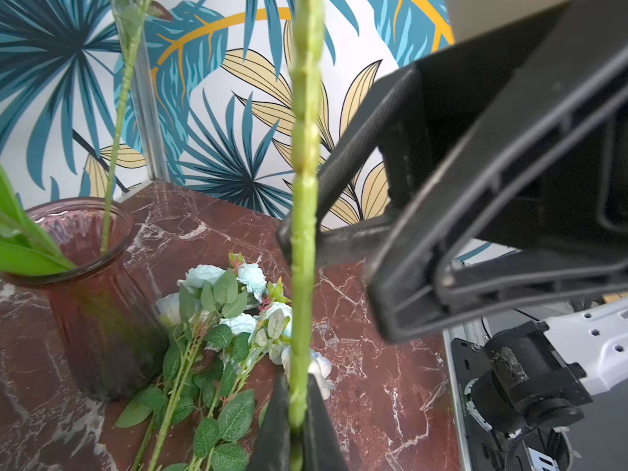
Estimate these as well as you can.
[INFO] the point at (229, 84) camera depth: 53.6 centimetres
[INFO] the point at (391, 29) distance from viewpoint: 43.0 centimetres
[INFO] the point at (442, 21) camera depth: 41.4 centimetres
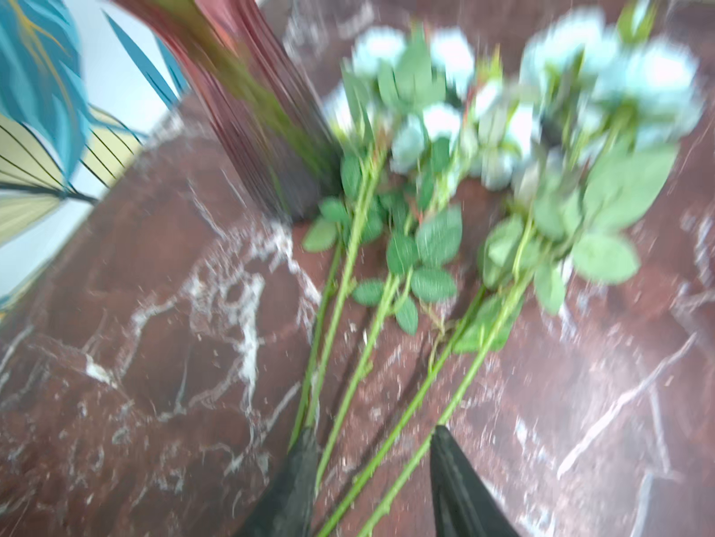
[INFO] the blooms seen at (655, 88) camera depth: 19.6 centimetres
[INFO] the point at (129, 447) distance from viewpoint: 28.5 centimetres
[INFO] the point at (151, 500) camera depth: 26.4 centimetres
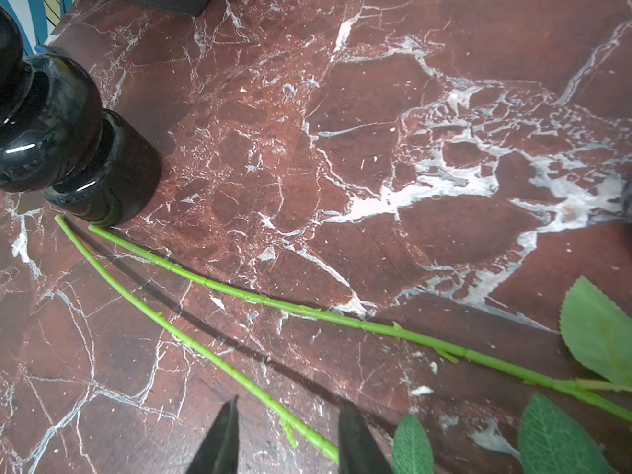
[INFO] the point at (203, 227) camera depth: 26.1 centimetres
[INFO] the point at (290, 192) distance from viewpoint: 25.3 centimetres
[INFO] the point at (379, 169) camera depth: 24.1 centimetres
